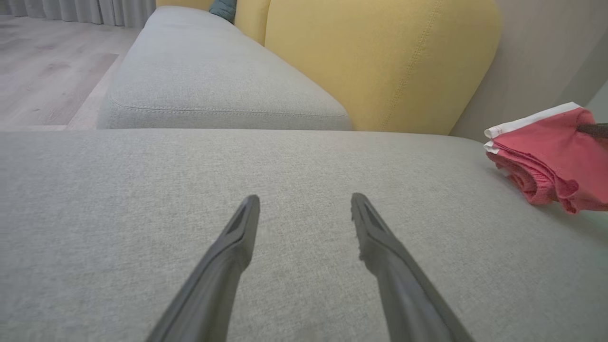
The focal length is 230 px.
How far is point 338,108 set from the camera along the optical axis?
0.622m

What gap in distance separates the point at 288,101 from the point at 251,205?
48.2cm

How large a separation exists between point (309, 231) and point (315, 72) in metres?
0.797

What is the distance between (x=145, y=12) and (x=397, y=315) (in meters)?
3.755

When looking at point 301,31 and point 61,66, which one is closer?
point 301,31

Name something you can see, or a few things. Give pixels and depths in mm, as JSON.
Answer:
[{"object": "yellow backrest", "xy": [379, 61], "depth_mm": 577}]

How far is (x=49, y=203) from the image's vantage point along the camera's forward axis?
0.507ft

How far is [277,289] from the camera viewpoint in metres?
0.140

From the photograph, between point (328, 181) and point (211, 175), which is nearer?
point (211, 175)

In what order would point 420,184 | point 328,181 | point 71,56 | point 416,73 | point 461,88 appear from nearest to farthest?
point 328,181, point 420,184, point 416,73, point 461,88, point 71,56

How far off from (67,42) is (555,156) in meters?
2.792

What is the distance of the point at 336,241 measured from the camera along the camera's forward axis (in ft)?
0.584

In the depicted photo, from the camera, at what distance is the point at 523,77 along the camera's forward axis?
1.880 feet

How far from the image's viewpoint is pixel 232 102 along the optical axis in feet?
1.551

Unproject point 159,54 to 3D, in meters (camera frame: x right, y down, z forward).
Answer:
(-0.369, -0.325, 0.576)

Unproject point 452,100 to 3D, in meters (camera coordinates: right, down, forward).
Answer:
(0.407, -0.221, 0.622)

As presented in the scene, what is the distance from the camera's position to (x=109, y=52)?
1668mm

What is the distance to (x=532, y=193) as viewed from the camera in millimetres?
323
